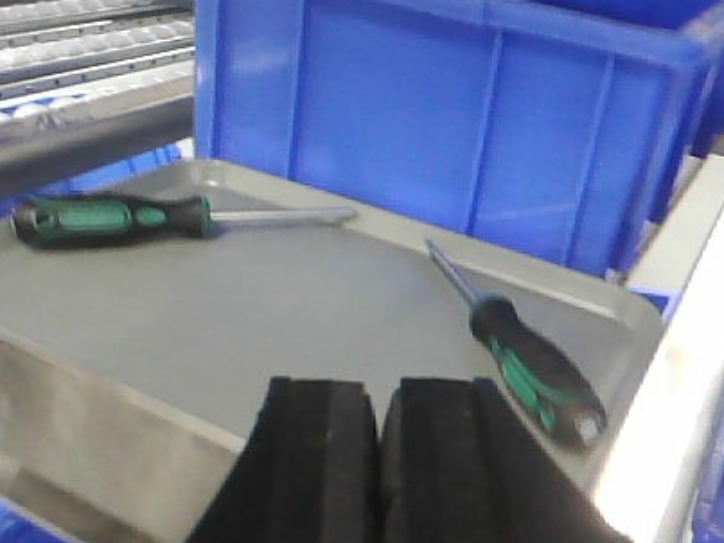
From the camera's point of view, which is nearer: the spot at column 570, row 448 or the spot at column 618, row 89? I'd say the spot at column 570, row 448.
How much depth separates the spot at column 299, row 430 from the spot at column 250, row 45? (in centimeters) The spot at column 250, row 45 is 49.0 cm farther back.
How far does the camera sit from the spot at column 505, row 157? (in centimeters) Its depth is about 53.7 cm.
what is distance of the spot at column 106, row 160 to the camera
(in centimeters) 69.4 cm from the camera.
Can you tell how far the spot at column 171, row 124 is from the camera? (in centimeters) Estimated at 75.1 cm.
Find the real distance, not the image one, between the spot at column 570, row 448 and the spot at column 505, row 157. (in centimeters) Estimated: 20.5 cm.
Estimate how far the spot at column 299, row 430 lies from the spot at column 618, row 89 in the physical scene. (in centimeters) Around 42.5 cm, point to point.
